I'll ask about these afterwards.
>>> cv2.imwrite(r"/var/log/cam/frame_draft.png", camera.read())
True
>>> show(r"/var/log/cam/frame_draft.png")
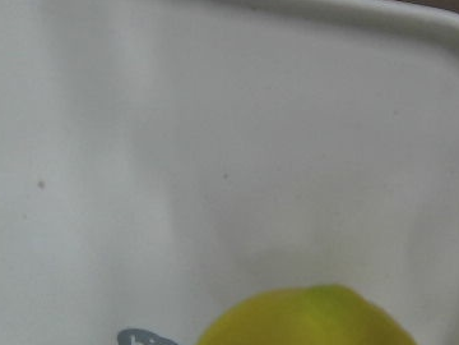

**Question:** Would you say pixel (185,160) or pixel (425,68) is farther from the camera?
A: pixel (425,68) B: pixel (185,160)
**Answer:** B

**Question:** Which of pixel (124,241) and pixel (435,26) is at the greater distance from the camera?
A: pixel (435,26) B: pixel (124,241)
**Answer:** B

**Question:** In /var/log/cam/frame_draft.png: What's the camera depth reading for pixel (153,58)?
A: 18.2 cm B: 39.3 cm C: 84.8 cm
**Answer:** A

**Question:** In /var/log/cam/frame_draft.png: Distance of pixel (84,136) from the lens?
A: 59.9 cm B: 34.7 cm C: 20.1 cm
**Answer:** C

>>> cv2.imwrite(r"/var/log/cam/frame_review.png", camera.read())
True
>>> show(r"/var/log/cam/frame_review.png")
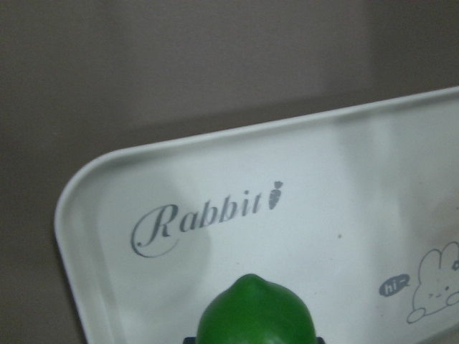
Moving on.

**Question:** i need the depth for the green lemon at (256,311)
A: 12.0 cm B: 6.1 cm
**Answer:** A

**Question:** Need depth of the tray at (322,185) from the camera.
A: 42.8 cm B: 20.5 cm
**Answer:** B

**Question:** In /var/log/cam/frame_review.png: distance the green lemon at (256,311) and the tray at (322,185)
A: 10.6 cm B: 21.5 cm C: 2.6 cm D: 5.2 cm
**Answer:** A

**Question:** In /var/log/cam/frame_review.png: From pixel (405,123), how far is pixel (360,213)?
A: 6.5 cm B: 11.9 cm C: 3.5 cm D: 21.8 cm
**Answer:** A

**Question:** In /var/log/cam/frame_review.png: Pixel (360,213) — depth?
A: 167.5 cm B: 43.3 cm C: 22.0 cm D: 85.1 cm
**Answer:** C

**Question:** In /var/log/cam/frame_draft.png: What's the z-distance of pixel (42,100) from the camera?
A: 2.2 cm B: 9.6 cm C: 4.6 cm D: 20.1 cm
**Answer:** D

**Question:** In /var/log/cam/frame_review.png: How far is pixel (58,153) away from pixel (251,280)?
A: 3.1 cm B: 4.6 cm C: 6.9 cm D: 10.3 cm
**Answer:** D

